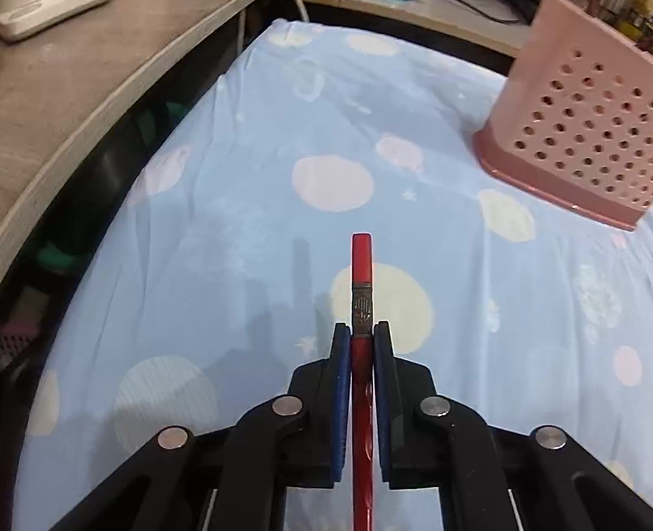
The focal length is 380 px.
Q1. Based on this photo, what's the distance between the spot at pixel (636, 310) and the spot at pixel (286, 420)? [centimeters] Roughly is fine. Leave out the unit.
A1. 27

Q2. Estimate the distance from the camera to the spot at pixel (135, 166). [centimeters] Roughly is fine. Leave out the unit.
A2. 42

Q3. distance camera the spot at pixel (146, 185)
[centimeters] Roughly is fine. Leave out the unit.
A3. 20

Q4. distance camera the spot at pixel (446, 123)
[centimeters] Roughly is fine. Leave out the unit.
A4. 29

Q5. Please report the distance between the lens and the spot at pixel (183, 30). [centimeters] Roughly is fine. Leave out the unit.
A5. 24

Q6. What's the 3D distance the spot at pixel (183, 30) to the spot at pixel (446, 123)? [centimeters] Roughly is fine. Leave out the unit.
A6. 23

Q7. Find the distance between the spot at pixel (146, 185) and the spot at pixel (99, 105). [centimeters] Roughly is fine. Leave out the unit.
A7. 6

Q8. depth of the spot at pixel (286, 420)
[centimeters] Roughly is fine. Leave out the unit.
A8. 8

